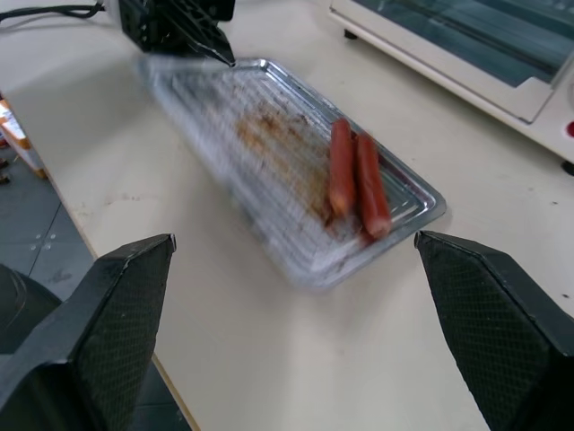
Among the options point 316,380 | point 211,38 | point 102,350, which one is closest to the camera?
point 102,350

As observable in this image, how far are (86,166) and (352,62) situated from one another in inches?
11.56

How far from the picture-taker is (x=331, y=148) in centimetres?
26.2

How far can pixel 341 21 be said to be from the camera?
391 millimetres

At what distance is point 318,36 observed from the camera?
1.432ft

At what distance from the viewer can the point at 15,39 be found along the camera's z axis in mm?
384

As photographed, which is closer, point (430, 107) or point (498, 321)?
point (498, 321)

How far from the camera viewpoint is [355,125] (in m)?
0.309

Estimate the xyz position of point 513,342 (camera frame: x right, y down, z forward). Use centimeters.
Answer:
(4.1, 2.3, 6.3)

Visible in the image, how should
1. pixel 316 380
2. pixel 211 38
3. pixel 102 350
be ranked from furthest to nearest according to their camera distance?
pixel 211 38 > pixel 316 380 > pixel 102 350

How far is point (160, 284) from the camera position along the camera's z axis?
91 mm

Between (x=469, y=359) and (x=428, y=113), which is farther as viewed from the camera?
(x=428, y=113)

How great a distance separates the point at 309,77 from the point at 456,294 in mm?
330

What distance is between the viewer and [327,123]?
30.7 centimetres

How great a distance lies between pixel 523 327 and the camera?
0.198ft

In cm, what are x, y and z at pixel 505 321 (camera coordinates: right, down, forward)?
(4.1, 2.0, 6.4)

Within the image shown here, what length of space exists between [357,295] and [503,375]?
135 millimetres

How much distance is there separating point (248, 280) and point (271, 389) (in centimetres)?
5.9

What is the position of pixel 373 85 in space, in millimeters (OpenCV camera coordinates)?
(93, -133, 364)

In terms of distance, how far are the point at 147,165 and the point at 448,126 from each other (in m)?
0.263

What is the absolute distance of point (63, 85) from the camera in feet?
1.091

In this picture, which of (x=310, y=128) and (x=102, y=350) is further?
(x=310, y=128)
